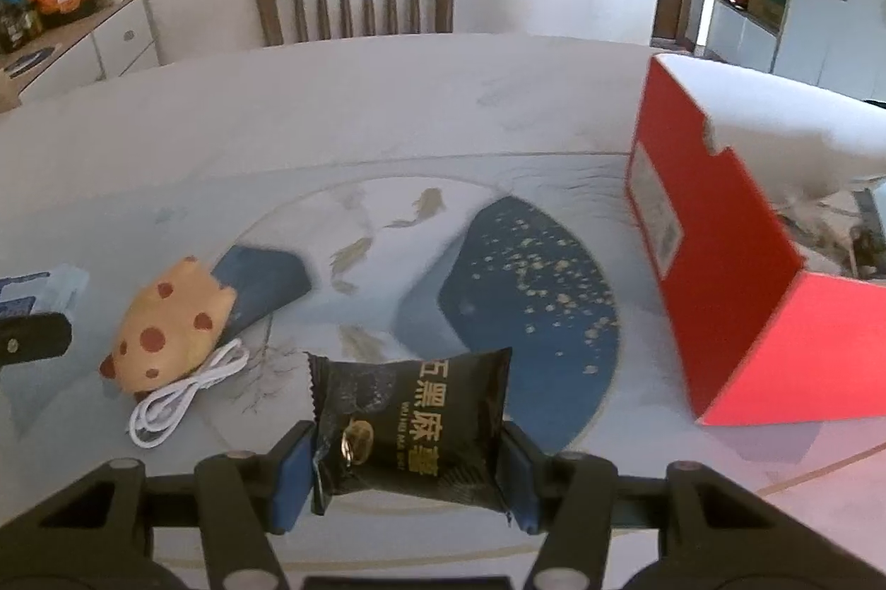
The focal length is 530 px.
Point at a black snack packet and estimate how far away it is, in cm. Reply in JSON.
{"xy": [413, 427], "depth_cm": 12.8}
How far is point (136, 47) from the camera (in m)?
0.990
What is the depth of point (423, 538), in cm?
20.8
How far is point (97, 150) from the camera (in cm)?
45.4
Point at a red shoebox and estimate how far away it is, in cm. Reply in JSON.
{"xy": [778, 341], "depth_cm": 17.9}
